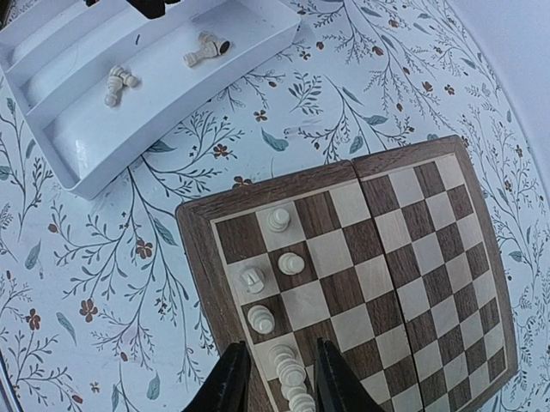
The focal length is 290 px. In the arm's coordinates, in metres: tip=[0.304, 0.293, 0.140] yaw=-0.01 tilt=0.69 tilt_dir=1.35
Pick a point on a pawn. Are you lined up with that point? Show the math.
Pawn: at (290, 263)
Spot straight below the gripper: (254, 314)
Offset right in the picture ≈ 0.027 m
Offset up in the picture ≈ 0.035 m
Picture right, in the arm's axes = (cos(yaw), sin(yaw)) = (cos(-0.01), sin(-0.01)) = (1.000, -0.010)
Picture up, in the arm's axes = (-sin(yaw), cos(yaw)) = (0.010, 1.000)
Move = offset right × picture right + offset up × picture up = 0.027 × (1.000, -0.010) + 0.035 × (0.010, 1.000) = (0.027, 0.035) m
Target = tip + move = (0.304, 0.293) + (0.027, 0.035) = (0.331, 0.328) m
Distance to move = √(0.027² + 0.035²) = 0.044 m
Lined up (within 0.02 m)? 0.044 ≥ 0.02, so no
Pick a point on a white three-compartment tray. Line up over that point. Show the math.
White three-compartment tray: at (60, 51)
Spot straight below the gripper: (254, 314)
Offset right in the picture ≈ -0.221 m
Offset up in the picture ≈ 0.259 m
Picture right, in the arm's axes = (cos(yaw), sin(yaw)) = (cos(-0.01), sin(-0.01)) = (1.000, -0.010)
Picture up, in the arm's axes = (-sin(yaw), cos(yaw)) = (0.010, 1.000)
Move = offset right × picture right + offset up × picture up = -0.221 × (1.000, -0.010) + 0.259 × (0.010, 1.000) = (-0.218, 0.261) m
Target = tip + move = (0.304, 0.293) + (-0.218, 0.261) = (0.086, 0.554) m
Distance to move = √((-0.218)² + 0.261²) = 0.340 m
Already lined up (within 0.02 m)? 0.340 ≥ 0.02, so no
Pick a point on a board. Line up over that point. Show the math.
Board: at (401, 283)
Spot straight below the gripper: (254, 314)
Offset right in the picture ≈ 0.120 m
Offset up in the picture ≈ 0.014 m
Picture right, in the arm's axes = (cos(yaw), sin(yaw)) = (cos(-0.01), sin(-0.01)) = (1.000, -0.010)
Picture up, in the arm's axes = (-sin(yaw), cos(yaw)) = (0.010, 1.000)
Move = offset right × picture right + offset up × picture up = 0.120 × (1.000, -0.010) + 0.014 × (0.010, 1.000) = (0.120, 0.013) m
Target = tip + move = (0.304, 0.293) + (0.120, 0.013) = (0.424, 0.306) m
Distance to move = √(0.120² + 0.013²) = 0.121 m
Already lined up (within 0.02 m)? 0.121 ≥ 0.02, so no
